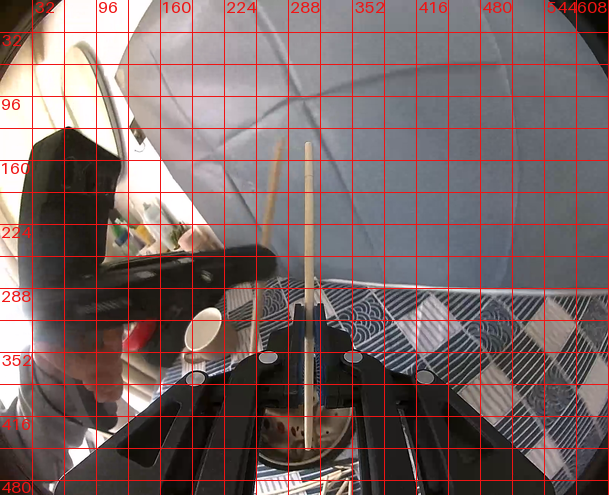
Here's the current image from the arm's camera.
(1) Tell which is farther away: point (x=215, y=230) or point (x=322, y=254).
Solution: Point (x=215, y=230).
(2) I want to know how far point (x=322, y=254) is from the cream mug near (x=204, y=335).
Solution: 28.9 cm.
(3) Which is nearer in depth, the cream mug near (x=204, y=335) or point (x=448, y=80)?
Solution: Point (x=448, y=80).
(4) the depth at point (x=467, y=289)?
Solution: 30.0 cm.
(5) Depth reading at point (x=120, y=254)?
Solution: 82.0 cm.
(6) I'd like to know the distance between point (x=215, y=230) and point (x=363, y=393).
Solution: 53.8 cm.
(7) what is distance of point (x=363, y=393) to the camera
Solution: 6.0 cm.
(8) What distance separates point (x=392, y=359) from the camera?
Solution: 29.3 cm.
